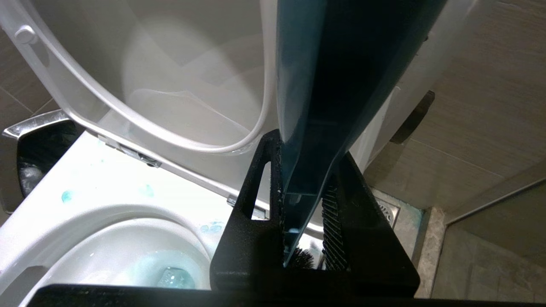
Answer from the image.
[request] I'd like the distance from the camera to pixel (x=252, y=50).
A: 42.7cm B: 20.4cm
[reply] B
[request] I'd like the distance from the camera to pixel (x=225, y=153).
A: 15.0cm B: 27.1cm
[reply] B
[request] I'd like the distance from the camera to pixel (x=441, y=191).
A: 107.4cm B: 67.0cm C: 41.8cm D: 26.1cm
[reply] B
[request] I'd like the distance from the camera to pixel (x=108, y=104).
A: 28.0cm B: 45.1cm
[reply] A
[request] I'd like the distance from the camera to pixel (x=117, y=133).
A: 10.3cm B: 23.8cm C: 36.2cm D: 15.7cm
[reply] C
[request] I'd like the distance from the camera to pixel (x=181, y=38).
A: 13.0cm B: 22.6cm
[reply] B
